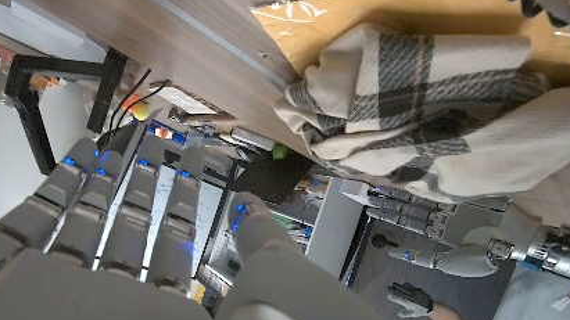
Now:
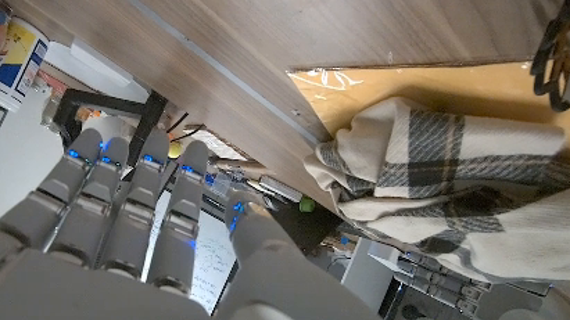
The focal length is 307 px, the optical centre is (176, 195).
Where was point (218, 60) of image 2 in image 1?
[175, 2]
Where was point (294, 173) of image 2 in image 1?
[265, 121]
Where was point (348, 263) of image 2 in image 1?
[321, 204]
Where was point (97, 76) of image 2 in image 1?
[47, 38]
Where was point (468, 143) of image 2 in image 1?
[437, 64]
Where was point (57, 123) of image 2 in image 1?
[10, 96]
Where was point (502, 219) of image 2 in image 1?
[469, 139]
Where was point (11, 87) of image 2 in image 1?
out of view
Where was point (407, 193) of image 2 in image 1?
[377, 125]
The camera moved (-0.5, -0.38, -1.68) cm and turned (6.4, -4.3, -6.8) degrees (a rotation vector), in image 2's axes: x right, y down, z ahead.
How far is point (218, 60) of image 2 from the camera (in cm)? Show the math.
Match in image 1: (175, 2)
Lens distortion: small, but non-square pixels can throw off triangulation
Depth by eye ≈ 42.7 cm
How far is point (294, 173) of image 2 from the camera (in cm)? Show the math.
Match in image 1: (265, 121)
Lens distortion: small
Without the rotation = (265, 121) rotated by (-6.4, 4.3, 6.8) degrees = (295, 167)
Shift in y = 167 - 173 = -6 px, too small to triangulate
Depth by eye ≈ 74.6 cm
